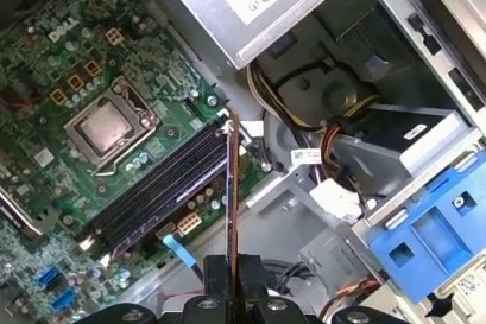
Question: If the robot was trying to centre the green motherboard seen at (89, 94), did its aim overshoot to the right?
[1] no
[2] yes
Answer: 2

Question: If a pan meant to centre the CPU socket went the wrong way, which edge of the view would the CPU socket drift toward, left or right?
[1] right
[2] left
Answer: 2

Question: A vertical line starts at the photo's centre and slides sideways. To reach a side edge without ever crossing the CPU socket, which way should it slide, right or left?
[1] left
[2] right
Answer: 2

